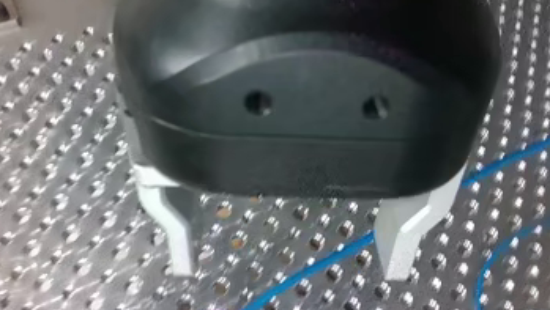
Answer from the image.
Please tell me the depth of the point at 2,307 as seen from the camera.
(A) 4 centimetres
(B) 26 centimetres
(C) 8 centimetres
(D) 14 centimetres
B
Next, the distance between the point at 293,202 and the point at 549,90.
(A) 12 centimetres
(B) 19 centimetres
B
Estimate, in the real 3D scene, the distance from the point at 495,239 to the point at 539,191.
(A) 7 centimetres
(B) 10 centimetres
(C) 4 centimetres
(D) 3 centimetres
C
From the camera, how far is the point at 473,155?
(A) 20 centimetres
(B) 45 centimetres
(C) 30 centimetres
C
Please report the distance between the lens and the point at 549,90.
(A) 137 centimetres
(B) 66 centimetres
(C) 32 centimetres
C
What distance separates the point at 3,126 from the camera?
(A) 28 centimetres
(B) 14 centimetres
A
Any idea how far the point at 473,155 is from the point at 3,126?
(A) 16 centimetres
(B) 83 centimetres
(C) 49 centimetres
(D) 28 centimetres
D
